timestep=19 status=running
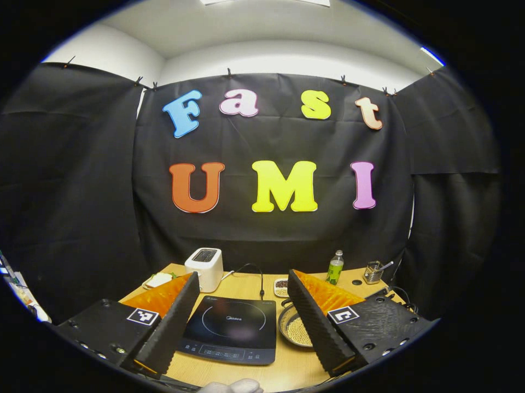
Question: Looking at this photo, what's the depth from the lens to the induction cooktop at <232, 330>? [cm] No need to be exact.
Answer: around 36 cm

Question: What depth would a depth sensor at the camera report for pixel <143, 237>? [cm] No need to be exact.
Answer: around 85 cm

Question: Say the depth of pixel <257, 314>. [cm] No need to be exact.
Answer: around 45 cm

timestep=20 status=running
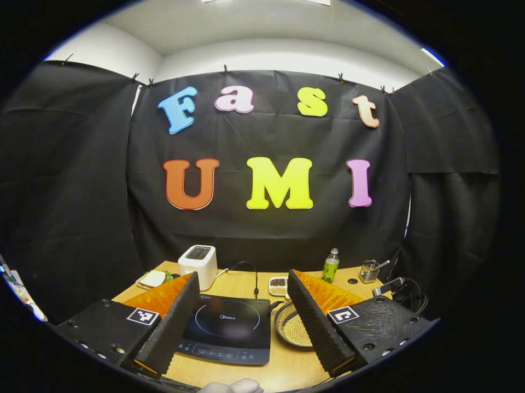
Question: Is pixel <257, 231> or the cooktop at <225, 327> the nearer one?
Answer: the cooktop at <225, 327>

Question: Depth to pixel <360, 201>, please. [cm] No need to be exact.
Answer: around 90 cm

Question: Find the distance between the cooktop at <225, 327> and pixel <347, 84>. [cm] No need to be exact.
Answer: around 166 cm

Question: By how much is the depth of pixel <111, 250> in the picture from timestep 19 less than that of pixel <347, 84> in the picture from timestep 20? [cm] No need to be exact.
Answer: 30 cm

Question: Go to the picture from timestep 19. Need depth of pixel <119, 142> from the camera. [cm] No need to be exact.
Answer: around 69 cm

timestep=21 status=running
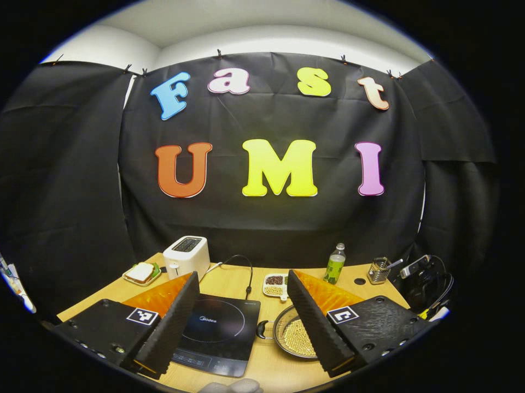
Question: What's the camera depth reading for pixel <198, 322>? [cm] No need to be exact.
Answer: around 33 cm

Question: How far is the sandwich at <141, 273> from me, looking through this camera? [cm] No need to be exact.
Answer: around 51 cm

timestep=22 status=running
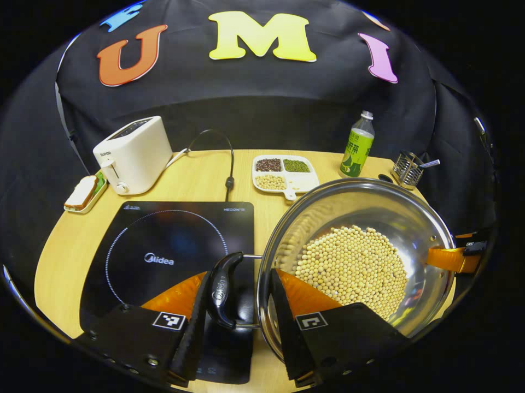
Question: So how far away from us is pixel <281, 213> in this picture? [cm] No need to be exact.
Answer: around 35 cm

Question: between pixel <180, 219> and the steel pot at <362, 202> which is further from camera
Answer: pixel <180, 219>

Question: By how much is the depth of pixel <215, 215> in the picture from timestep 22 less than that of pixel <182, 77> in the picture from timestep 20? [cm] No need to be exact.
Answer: 57 cm

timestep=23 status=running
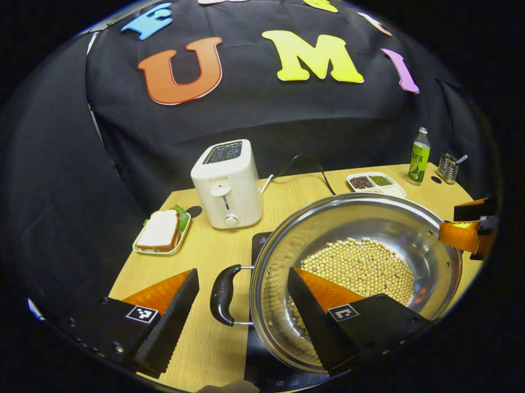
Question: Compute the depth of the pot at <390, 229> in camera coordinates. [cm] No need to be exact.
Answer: around 20 cm

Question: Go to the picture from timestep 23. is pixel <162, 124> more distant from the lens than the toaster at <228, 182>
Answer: yes

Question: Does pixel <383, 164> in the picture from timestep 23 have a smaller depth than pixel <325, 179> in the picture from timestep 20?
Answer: yes

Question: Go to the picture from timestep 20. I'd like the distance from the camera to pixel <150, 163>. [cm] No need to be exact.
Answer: around 84 cm

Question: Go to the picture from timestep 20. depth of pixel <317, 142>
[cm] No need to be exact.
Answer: around 93 cm

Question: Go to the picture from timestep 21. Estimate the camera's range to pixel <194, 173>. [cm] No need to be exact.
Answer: around 80 cm

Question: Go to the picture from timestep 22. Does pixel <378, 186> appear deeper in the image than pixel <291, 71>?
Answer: no

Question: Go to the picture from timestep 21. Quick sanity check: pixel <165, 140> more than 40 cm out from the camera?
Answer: yes

